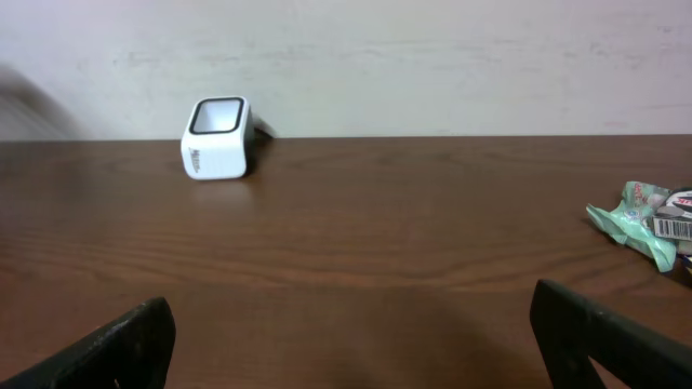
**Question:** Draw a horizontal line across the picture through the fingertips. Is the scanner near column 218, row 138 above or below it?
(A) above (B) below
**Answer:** A

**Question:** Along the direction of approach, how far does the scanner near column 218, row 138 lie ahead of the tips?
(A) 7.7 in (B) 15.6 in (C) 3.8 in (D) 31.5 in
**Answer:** B

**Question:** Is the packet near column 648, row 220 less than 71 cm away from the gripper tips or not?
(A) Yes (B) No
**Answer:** A

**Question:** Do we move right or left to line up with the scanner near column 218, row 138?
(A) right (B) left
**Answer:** B

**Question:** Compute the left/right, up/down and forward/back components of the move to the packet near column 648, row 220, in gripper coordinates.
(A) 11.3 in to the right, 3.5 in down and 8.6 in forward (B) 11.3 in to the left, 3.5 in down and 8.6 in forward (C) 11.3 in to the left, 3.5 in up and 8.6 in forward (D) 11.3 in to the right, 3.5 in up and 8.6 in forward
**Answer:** A

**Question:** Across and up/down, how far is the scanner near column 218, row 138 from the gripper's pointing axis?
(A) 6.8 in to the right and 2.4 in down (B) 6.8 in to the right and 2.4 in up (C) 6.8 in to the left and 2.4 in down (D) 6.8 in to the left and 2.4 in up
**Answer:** C

